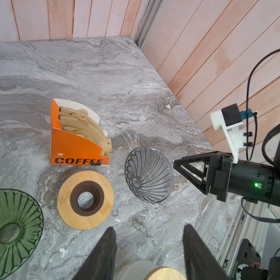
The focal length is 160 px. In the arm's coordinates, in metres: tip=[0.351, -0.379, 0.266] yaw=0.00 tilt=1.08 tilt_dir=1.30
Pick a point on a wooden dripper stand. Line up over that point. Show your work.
Wooden dripper stand: pixel (87, 221)
Where the gripper would land: (85, 243)
Gap right in the picture ≈ -0.007 m
Gap up in the picture ≈ 0.030 m
Picture right, in the arm's axes = (cos(yaw), sin(yaw)) = (cos(0.00), sin(0.00)) = (1.000, 0.000)
Picture up, in the arm's axes = (-sin(yaw), cos(yaw)) = (0.000, 1.000)
Move = gap right × picture right + gap up × picture up = -0.007 × (1.000, 0.000) + 0.030 × (0.000, 1.000) = (-0.007, 0.030) m
Goal = tip + move = (0.351, -0.379) + (-0.007, 0.030) = (0.344, -0.349) m
Distance to move = √((-0.007)² + 0.030²) = 0.031 m
Lined up to begin with (within 0.02 m)? 0.031 ≥ 0.02, so no
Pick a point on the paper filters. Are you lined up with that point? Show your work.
Paper filters: pixel (79, 126)
Where the gripper would land: (85, 243)
Gap right in the picture ≈ -0.055 m
Gap up in the picture ≈ 0.165 m
Picture right, in the arm's axes = (cos(yaw), sin(yaw)) = (cos(0.00), sin(0.00)) = (1.000, 0.000)
Picture up, in the arm's axes = (-sin(yaw), cos(yaw)) = (0.000, 1.000)
Move = gap right × picture right + gap up × picture up = -0.055 × (1.000, 0.000) + 0.165 × (0.000, 1.000) = (-0.055, 0.165) m
Goal = tip + move = (0.351, -0.379) + (-0.055, 0.165) = (0.296, -0.214) m
Distance to move = √((-0.055)² + 0.165²) = 0.174 m
Lined up (within 0.02 m)? 0.174 ≥ 0.02, so no
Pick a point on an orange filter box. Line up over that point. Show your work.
Orange filter box: pixel (72, 147)
Where the gripper would land: (85, 243)
Gap right in the picture ≈ -0.058 m
Gap up in the picture ≈ 0.132 m
Picture right, in the arm's axes = (cos(yaw), sin(yaw)) = (cos(0.00), sin(0.00)) = (1.000, 0.000)
Picture up, in the arm's axes = (-sin(yaw), cos(yaw)) = (0.000, 1.000)
Move = gap right × picture right + gap up × picture up = -0.058 × (1.000, 0.000) + 0.132 × (0.000, 1.000) = (-0.058, 0.132) m
Goal = tip + move = (0.351, -0.379) + (-0.058, 0.132) = (0.293, -0.247) m
Distance to move = √((-0.058)² + 0.132²) = 0.144 m
Lined up to begin with (within 0.02 m)? 0.144 ≥ 0.02, so no
